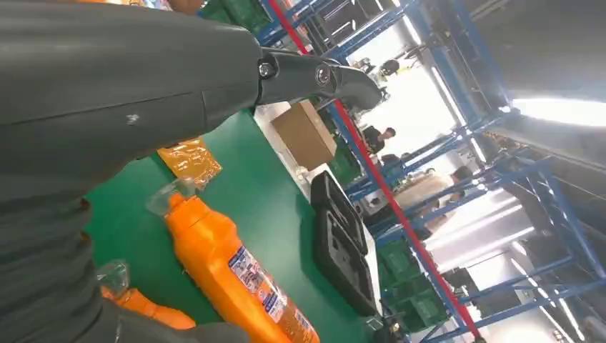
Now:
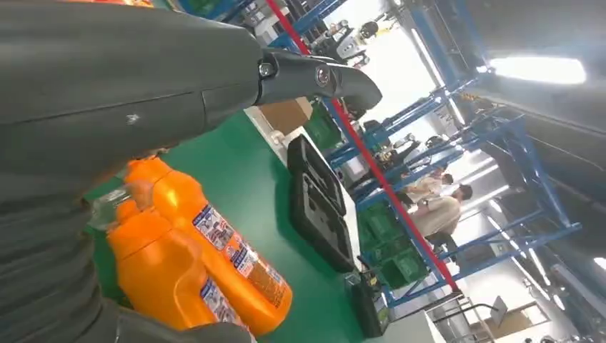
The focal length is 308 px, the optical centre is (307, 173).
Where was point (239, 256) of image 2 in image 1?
[271, 300]
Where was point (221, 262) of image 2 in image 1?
[255, 309]
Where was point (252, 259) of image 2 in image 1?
[282, 303]
